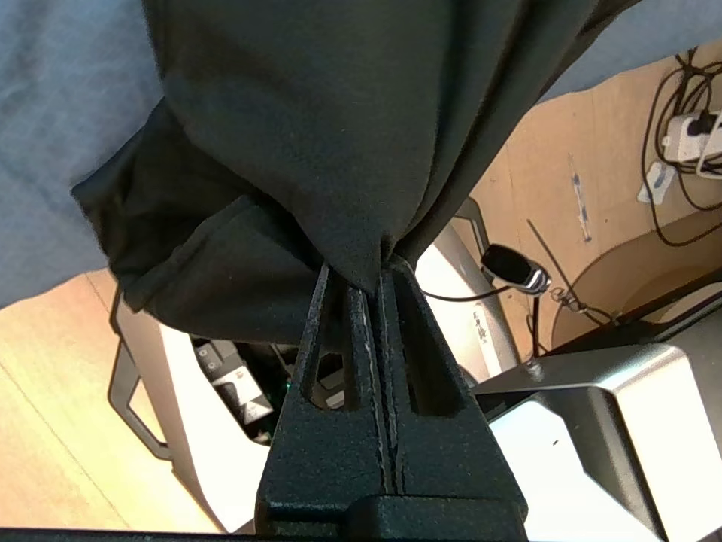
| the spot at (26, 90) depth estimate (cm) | 20.1 |
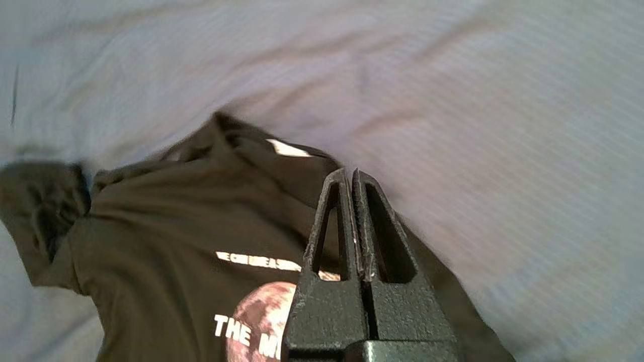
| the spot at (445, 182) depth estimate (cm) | 27.8 |
